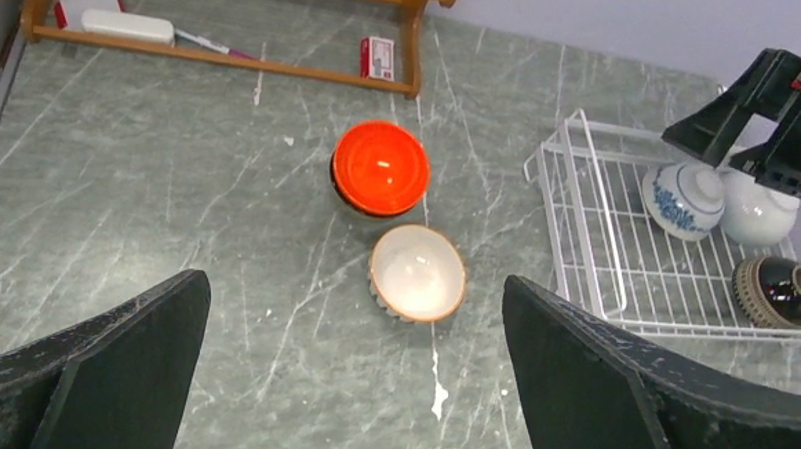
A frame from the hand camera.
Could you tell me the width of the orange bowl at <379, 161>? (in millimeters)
113 mm
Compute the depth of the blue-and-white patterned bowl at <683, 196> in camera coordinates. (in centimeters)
71.2 cm
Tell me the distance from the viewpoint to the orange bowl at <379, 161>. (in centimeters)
63.7 cm
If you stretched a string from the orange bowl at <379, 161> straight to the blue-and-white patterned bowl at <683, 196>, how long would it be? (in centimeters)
41.5 cm
